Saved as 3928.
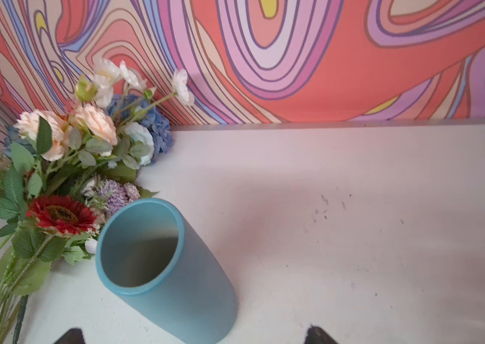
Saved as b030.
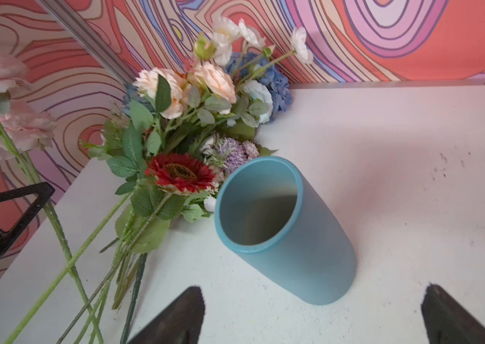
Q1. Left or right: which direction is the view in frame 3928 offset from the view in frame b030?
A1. right

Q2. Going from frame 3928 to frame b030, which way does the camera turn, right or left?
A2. left

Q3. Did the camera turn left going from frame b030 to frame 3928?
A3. no

